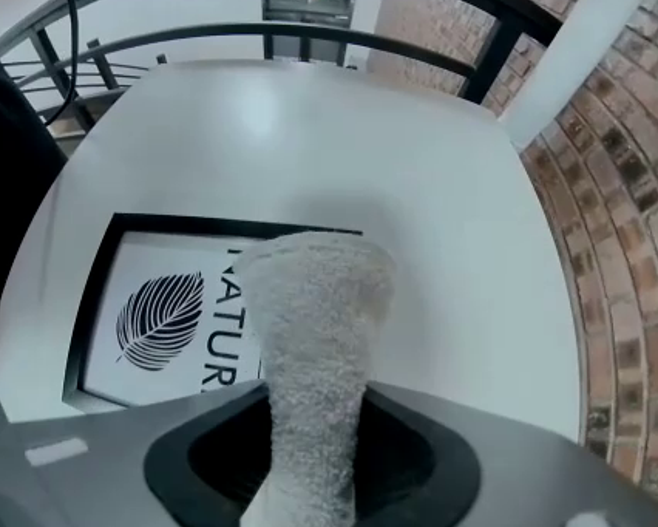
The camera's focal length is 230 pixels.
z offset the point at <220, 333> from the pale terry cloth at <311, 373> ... 5.0 cm.
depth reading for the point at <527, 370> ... 15.8 cm.
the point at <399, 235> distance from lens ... 18.1 cm.
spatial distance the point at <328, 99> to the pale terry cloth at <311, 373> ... 29.7 cm.
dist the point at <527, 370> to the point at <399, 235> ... 16.6 cm.
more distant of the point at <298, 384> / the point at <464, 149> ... The point at <464, 149>.
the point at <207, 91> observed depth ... 23.8 cm.
